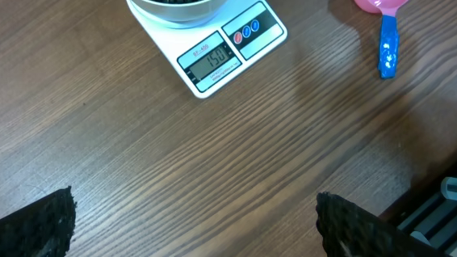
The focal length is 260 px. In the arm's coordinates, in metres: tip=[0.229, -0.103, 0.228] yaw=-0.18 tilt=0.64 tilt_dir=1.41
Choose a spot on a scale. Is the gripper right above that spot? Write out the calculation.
Scale: at (211, 47)
Where the gripper would land: (204, 173)
Error right in the image ≈ 0.008 m
Error up in the image ≈ 0.159 m
Image right, in the arm's axes = (cos(yaw), sin(yaw)) = (cos(-0.18), sin(-0.18)) = (0.984, -0.179)
Image up, in the arm's axes = (-sin(yaw), cos(yaw)) = (0.179, 0.984)
Move = error right × image right + error up × image up = 0.008 × (0.984, -0.179) + 0.159 × (0.179, 0.984) = (0.036, 0.155) m
New position = tip + move = (0.229, -0.103) + (0.036, 0.155) = (0.265, 0.052) m
Length of the move = √(0.036² + 0.155²) = 0.159 m
Lined up (within 0.02 m)? 0.159 ≥ 0.02, so no
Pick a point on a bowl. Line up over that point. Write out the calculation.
Bowl: at (199, 10)
Where the gripper would land: (204, 173)
Error right in the image ≈ -0.006 m
Error up in the image ≈ 0.172 m
Image right, in the arm's axes = (cos(yaw), sin(yaw)) = (cos(-0.18), sin(-0.18)) = (0.984, -0.179)
Image up, in the arm's axes = (-sin(yaw), cos(yaw)) = (0.179, 0.984)
Move = error right × image right + error up × image up = -0.006 × (0.984, -0.179) + 0.172 × (0.179, 0.984) = (0.025, 0.170) m
New position = tip + move = (0.229, -0.103) + (0.025, 0.170) = (0.254, 0.067) m
Length of the move = √(0.025² + 0.170²) = 0.172 m
Lined up before the move (within 0.02 m)? 0.172 ≥ 0.02, so no
